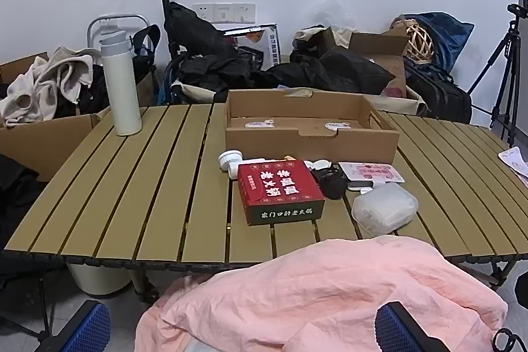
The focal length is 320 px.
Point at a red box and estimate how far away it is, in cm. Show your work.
Position in the image: (279, 193)
Edges: (240, 195), (319, 188)
Apparent span = sqrt((319 - 240)**2 + (195 - 188)**2) = 79 px
Real span ~ 11.0 cm
Distance = focal length * real span / apparent span = 320 * 11.0 / 79 = 44.6 cm
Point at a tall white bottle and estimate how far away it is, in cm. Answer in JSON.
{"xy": [117, 56], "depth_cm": 53.3}
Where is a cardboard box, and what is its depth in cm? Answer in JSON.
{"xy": [299, 114], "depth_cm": 68.8}
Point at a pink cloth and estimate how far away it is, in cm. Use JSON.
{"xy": [301, 310], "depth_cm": 25.4}
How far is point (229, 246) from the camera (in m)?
0.397
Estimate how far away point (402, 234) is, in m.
0.404
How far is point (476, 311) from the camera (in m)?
0.251
